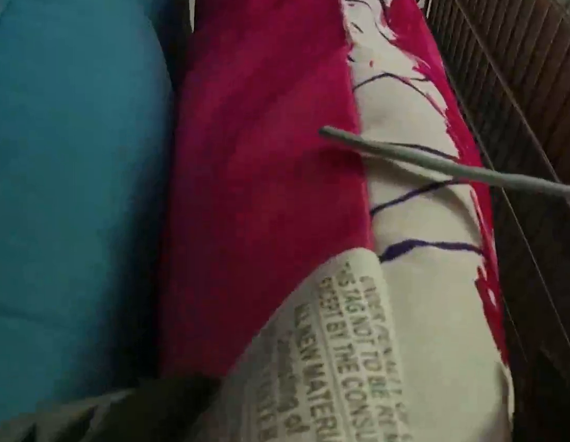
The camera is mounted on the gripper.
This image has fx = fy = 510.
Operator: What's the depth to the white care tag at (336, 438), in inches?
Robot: 3.4 inches
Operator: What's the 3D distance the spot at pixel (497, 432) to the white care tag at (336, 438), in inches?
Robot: 1.5 inches
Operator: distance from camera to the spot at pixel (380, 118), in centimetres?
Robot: 16.6 centimetres
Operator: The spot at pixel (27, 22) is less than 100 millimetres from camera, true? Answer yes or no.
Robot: No
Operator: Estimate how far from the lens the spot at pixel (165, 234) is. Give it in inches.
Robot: 8.1 inches
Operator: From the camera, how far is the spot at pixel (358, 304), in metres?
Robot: 0.109 metres
